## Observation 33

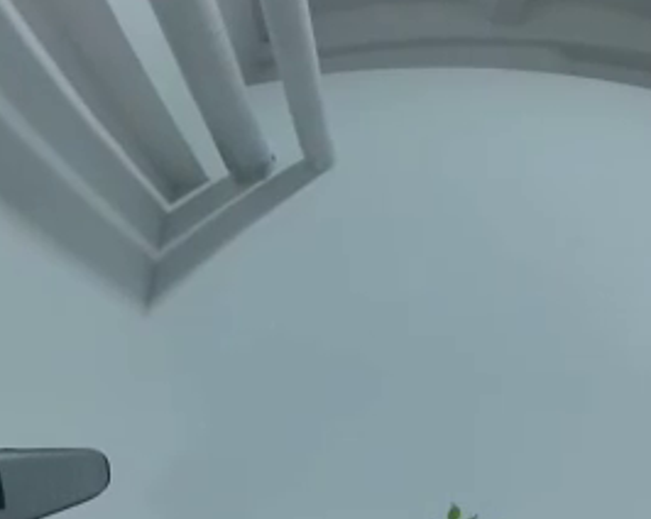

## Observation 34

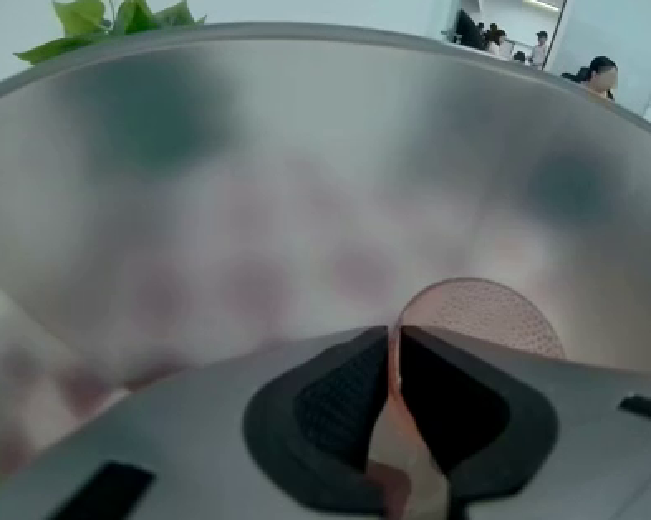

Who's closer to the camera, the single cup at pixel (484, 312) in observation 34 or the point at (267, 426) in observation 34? The point at (267, 426) in observation 34.
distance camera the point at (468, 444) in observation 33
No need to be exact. 63cm.
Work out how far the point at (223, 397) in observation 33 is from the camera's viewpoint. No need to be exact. 80cm.
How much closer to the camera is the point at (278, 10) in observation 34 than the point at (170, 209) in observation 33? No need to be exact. 80cm.
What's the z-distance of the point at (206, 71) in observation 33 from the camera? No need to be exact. 89cm.
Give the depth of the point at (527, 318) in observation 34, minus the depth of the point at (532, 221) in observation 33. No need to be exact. -77cm.
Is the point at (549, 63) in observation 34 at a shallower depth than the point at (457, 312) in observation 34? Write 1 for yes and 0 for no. 0
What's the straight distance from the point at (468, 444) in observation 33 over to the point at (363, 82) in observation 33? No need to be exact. 121cm.
